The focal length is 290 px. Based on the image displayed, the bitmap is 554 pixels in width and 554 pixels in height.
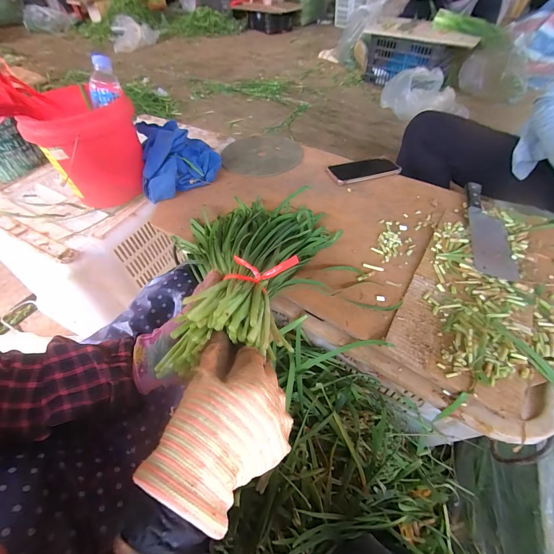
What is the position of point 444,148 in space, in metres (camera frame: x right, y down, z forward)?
(0.431, -0.332, 0.747)

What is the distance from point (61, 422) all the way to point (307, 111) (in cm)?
205.1

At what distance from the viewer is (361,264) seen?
503 millimetres

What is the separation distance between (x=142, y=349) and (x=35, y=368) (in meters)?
0.094

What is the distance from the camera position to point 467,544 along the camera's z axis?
0.485 meters

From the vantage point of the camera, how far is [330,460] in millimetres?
412

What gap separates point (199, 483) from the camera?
7.42 inches

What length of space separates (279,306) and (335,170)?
38.7 centimetres

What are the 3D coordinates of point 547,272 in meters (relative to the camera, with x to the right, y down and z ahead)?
(0.463, -0.008, 0.495)

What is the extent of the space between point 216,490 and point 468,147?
88.4 centimetres

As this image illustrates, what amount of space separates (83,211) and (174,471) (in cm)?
67.6

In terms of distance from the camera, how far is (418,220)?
583 mm

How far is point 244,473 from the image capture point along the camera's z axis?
0.689ft

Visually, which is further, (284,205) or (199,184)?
(199,184)

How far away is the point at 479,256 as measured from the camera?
48.6cm

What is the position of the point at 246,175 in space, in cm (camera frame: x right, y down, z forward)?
(-7.5, -24.6, 70.4)

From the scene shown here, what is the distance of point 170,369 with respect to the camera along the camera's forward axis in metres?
0.273

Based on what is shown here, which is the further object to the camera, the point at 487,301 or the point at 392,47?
the point at 392,47

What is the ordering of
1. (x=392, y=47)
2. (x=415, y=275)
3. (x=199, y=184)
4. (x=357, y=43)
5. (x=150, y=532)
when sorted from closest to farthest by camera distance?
(x=150, y=532), (x=415, y=275), (x=199, y=184), (x=392, y=47), (x=357, y=43)

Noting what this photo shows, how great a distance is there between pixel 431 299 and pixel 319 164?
42.3 cm

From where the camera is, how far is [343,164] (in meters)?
0.699

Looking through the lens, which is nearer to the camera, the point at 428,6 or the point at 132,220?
the point at 132,220

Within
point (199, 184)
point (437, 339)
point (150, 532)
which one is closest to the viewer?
point (150, 532)
